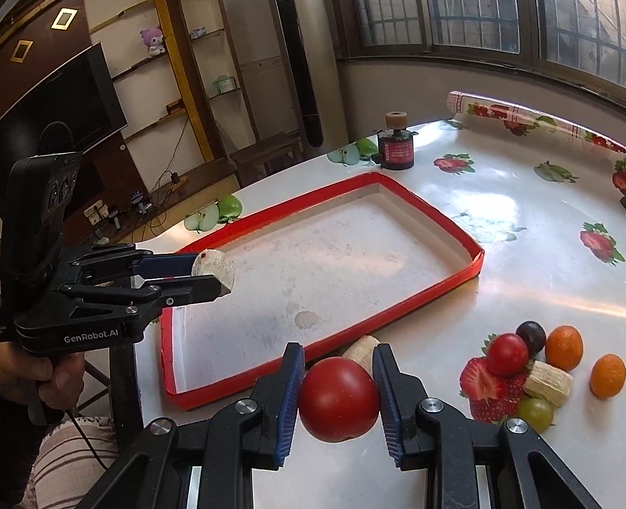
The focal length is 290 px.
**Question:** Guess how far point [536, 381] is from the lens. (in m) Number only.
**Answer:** 0.138

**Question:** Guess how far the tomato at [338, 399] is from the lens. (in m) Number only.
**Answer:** 0.091

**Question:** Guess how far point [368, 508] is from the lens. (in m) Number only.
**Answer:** 0.125

